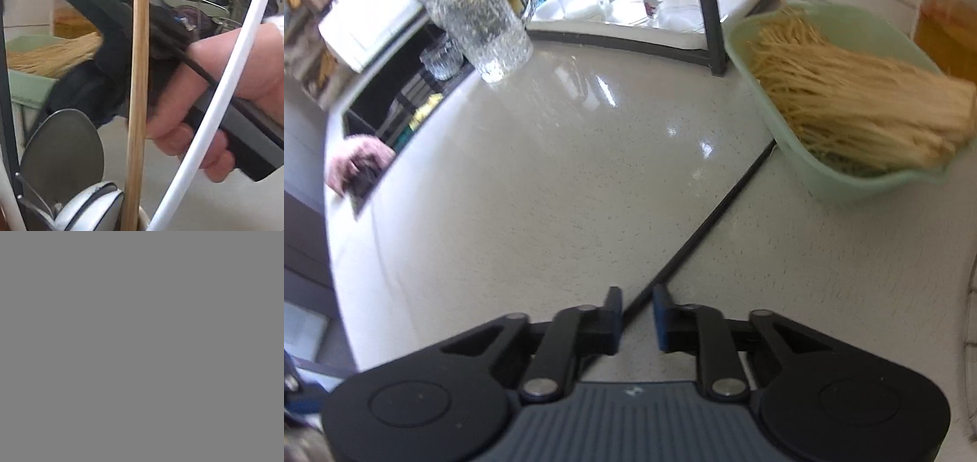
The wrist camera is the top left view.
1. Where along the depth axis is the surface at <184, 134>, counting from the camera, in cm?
Roughly 18.9 cm from the viewpoint.
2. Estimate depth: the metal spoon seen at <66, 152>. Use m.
The depth is 0.130 m.
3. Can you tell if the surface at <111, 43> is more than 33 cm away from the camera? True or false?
false
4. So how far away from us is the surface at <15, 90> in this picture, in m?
Around 0.376 m.
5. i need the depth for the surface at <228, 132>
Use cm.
Close to 19.0 cm.
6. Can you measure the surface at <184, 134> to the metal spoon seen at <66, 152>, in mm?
Close to 81 mm.
